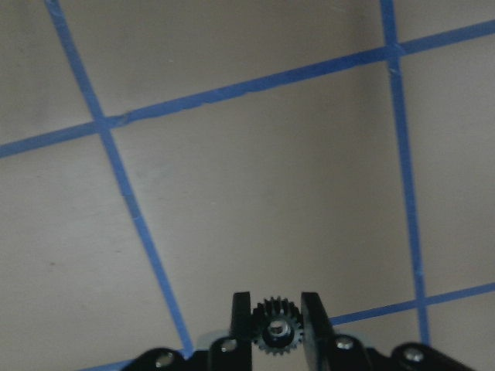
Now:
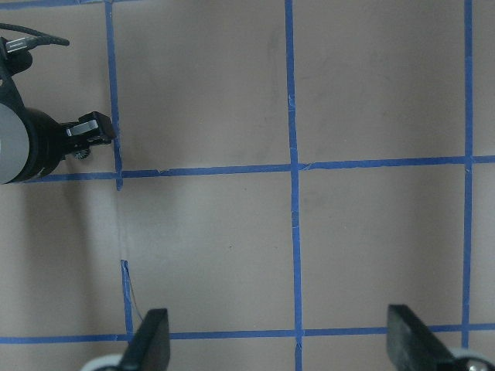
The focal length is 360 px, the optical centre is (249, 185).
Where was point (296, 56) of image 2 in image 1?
out of view
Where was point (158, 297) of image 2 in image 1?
out of view
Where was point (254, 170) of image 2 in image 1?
[42, 145]
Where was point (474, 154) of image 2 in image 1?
[400, 39]
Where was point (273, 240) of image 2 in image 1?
[110, 243]
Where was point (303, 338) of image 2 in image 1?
hidden
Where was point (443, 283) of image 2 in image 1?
[379, 251]
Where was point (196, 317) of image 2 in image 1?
[46, 358]
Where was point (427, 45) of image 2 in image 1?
out of view
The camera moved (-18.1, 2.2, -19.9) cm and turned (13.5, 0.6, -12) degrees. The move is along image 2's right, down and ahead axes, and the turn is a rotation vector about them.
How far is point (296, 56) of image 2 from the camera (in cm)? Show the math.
Same point in image 1: out of view, so can't triangulate
Depth by eye ~ 48.6 cm
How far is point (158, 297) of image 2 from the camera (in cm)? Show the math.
Same point in image 1: out of view, so can't triangulate
Depth by eye ~ 52.2 cm
